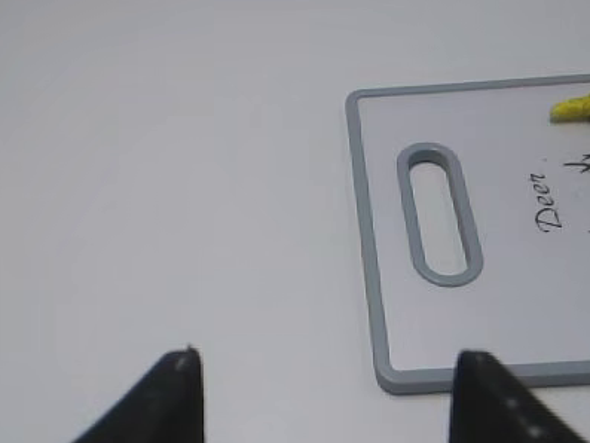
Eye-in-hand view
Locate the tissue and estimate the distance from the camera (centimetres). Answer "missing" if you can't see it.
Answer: missing
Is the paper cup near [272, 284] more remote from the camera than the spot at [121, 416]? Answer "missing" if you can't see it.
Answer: missing
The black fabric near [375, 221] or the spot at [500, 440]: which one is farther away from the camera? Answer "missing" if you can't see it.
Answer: missing
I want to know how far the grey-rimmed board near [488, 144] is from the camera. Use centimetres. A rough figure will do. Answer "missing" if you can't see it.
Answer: 48 centimetres
